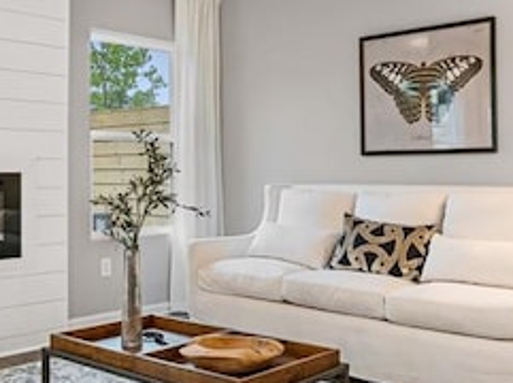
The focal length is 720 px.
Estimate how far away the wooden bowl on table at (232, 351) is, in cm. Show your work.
Edges: (181, 346), (281, 357)
Physical size ≈ 34.5 cm
Size in the image = √((281 - 181)² + (357 - 346)²) = 101 px
Depth = focal length · physical size / size in the image = 720 · 34.5 / 101 = 245.9 cm
